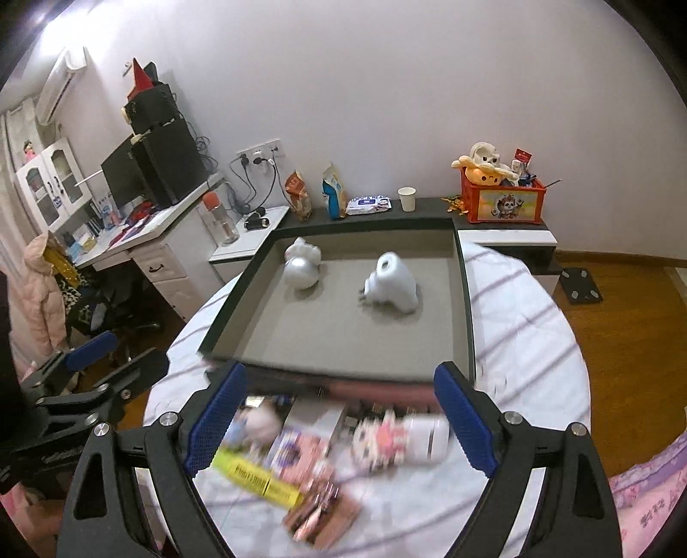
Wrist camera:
What's the camera depth reading for the spot at pixel (148,359)? I need it in centimeters.

11.5cm.

Range to the spot at pixel (257,174)? I need it in centimeters.

115.0cm.

What's farther from the viewpoint: the spot at pixel (418,173) or the spot at pixel (496,368)?

The spot at pixel (418,173).

Need depth of the spot at pixel (198,298) from the camera. I need it in centimeters.

109.0cm.

The spot at pixel (235,215) is less than 290cm from camera, true? Yes or no?

Yes.

what is distance of the spot at pixel (533,170) to the camera
I need it in centimeters.

85.2cm.

The spot at pixel (257,174) is how far from the spot at pixel (148,359)? I need it in centimeters.

124.0cm.

